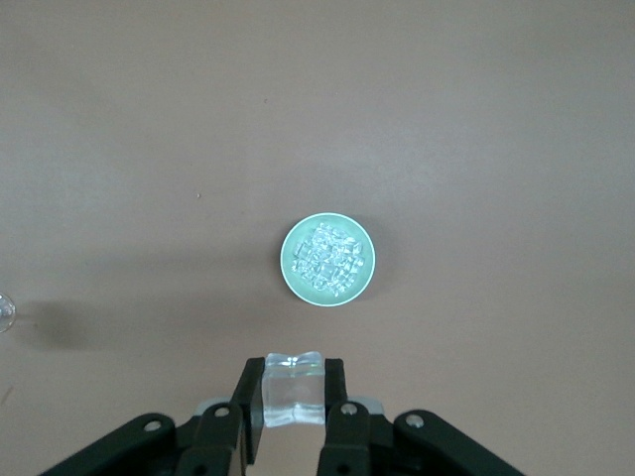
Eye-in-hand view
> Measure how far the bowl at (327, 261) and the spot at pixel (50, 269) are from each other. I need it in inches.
17.3 inches
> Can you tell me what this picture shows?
Seen from above, a black gripper with clear fingertips points toward a small pale green bowl of clear, shiny pieces on a plain greyish-beige surface, with part of a clear object at the left edge.
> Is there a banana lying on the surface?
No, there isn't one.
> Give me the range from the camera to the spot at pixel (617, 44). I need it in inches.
22.3 inches
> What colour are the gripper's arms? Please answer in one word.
Black
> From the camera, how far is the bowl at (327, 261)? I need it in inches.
22.6 inches
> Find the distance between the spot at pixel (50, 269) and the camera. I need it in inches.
23.7 inches
